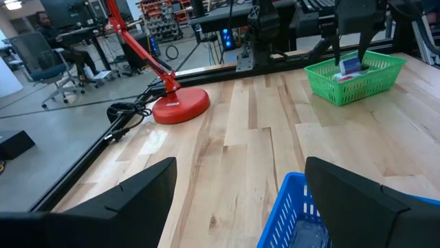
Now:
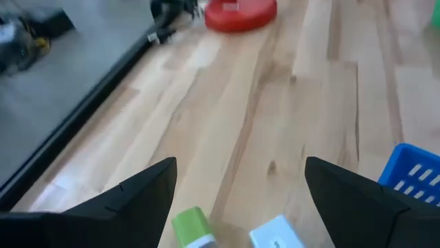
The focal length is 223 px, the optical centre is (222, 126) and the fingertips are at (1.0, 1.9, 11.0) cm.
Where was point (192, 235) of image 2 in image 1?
out of view
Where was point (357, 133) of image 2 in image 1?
[276, 177]
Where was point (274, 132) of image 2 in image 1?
[213, 192]
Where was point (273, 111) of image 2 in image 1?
[211, 176]
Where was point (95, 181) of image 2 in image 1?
out of view
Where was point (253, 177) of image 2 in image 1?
[197, 234]
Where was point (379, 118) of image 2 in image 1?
[289, 164]
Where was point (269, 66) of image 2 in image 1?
[206, 142]
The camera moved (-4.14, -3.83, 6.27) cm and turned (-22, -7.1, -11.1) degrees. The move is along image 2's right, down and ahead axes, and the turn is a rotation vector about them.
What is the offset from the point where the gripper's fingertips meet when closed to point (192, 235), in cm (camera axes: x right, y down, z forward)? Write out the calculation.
Same point in image 1: out of view, so can't triangulate
Estimated depth ≈ 18.4 cm
Right of the camera = (x − centre x) × depth ÷ focal length = (192 − 222) × 18.4 ÷ 223 = -2.5 cm
Down from the camera = (y − centre y) × depth ÷ focal length = (235 − 126) × 18.4 ÷ 223 = 9.0 cm
From the fingertips = (right, down, depth) − fingertips = (-2.5, 9.0, 18.4) − (1.0, 1.9, 11.0) = (-3.5, 7.1, 7.4) cm
Would closing now pinch that exact spot? no
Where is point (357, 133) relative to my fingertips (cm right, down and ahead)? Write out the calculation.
Same point in image 1: (276, 177)
Lens distortion: small
Without the rotation = (276, 177) rotated by (22, 7.1, 11.1) degrees = (302, 103)
Disparity in x = 302 − 357 = -55 px
Pixels from centre = 302 − 222 = 80 px
Depth = (focal length × move right − pixels from centre × move ahead) ÷ disparity = (223 × (-4.14) − 80 × 6.27) ÷ (-55) = (-923.22 − 501.6) ÷ (-55) = -1424.82 ÷ (-55) = 25.9 cm
Right of the camera ≈ 16.0 cm
Down from the camera ≈ 0.8 cm
From the fingertips = (right, down, depth) − fingertips = (16.0, 0.8, 25.9) − (1.0, 1.9, 11.0) = (15.0, -1.1, 14.9) cm
Would closing now pinch that exact spot? no
